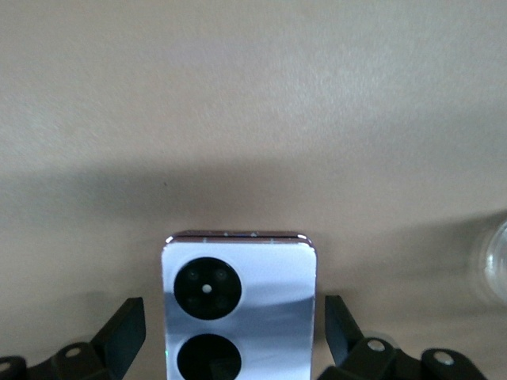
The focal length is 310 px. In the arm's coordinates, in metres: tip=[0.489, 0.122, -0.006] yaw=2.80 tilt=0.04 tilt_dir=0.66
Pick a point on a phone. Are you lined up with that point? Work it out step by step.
Phone: pixel (238, 265)
Going straight down, the gripper lands at: (235, 302)
Gap right in the picture: about 0.003 m
Gap up in the picture: about 0.028 m
Picture right, in the arm's axes = (cos(yaw), sin(yaw)) = (cos(2.80), sin(2.80)) = (-0.942, 0.335)
Picture up, in the arm's axes = (-sin(yaw), cos(yaw)) = (-0.335, -0.942)
Move = gap right * picture right + gap up * picture up = 0.003 * (-0.942, 0.335) + 0.028 * (-0.335, -0.942) = (-0.012, -0.025) m
New position = tip + move = (0.489, 0.122) + (-0.012, -0.025) = (0.477, 0.097) m
Length of the move = sqrt((-0.012)^2 + (-0.025)^2) = 0.028 m
Lined up (within 0.02 m)? 0.028 >= 0.02, so no
